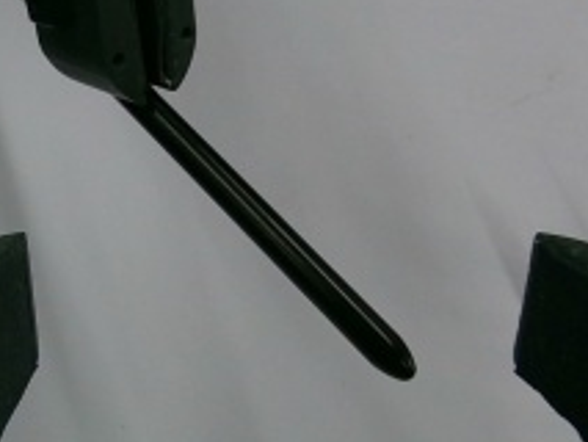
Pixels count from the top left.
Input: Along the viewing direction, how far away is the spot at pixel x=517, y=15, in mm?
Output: About 377 mm.
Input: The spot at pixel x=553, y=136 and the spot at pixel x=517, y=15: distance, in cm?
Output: About 8.2 cm.
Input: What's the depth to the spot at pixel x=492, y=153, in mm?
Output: About 323 mm.
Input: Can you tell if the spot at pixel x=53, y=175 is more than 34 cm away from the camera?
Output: No.
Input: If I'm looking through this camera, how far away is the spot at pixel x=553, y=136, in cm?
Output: About 35.0 cm.
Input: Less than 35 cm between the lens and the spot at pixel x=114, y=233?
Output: Yes.
